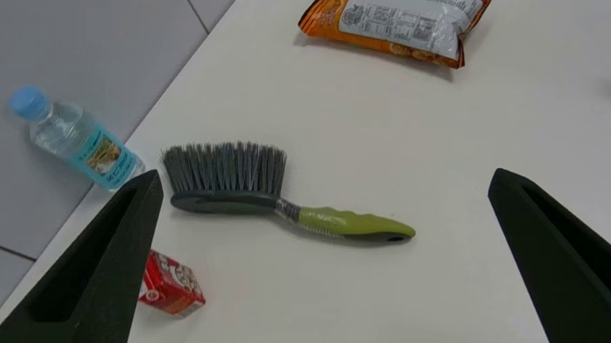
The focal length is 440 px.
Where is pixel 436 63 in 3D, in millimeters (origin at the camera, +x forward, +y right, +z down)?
(505, 148, -122)

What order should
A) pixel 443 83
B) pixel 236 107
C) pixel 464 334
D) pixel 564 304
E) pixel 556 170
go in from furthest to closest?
1. pixel 236 107
2. pixel 443 83
3. pixel 556 170
4. pixel 464 334
5. pixel 564 304

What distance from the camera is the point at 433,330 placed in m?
0.39

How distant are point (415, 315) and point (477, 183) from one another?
0.490 feet

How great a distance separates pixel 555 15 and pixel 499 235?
0.28 m

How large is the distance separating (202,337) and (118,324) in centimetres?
40.2

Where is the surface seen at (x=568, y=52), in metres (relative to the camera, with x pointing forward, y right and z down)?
(0.486, 0.287, -0.129)

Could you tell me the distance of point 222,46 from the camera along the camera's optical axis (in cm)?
66.6

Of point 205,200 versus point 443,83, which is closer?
point 205,200

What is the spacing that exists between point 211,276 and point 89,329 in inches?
16.83

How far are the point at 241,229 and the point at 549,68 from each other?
0.39 m

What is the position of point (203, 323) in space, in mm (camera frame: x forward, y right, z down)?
(459, -110, 166)

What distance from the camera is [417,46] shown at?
50.5cm

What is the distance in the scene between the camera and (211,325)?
1.493ft

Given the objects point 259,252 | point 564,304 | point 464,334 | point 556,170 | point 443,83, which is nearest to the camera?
point 564,304

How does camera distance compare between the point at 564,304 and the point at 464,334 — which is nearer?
the point at 564,304

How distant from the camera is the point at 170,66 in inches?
25.21

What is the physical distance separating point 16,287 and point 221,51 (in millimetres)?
429

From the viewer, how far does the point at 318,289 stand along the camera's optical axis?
441 millimetres

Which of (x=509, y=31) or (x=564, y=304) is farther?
(x=509, y=31)

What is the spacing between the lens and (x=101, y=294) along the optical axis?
0.08 metres

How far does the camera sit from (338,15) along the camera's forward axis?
0.56 metres

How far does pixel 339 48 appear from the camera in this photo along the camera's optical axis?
592mm
